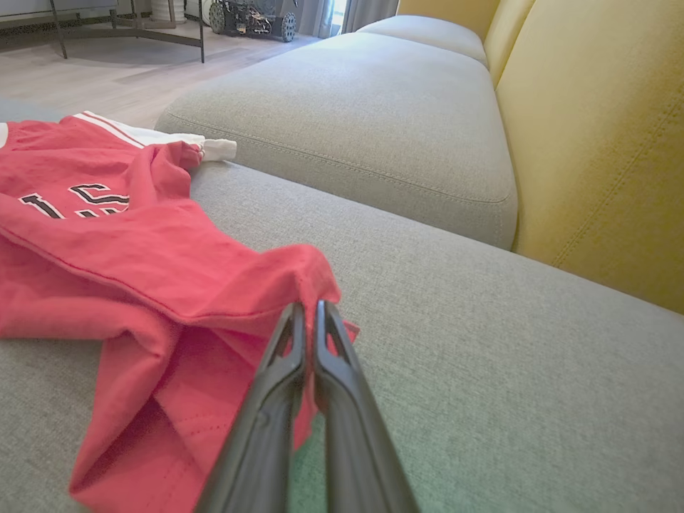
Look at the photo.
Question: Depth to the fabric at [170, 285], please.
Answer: 126 mm

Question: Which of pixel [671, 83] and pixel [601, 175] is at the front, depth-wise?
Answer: pixel [671, 83]

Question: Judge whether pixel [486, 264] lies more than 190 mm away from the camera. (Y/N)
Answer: Y

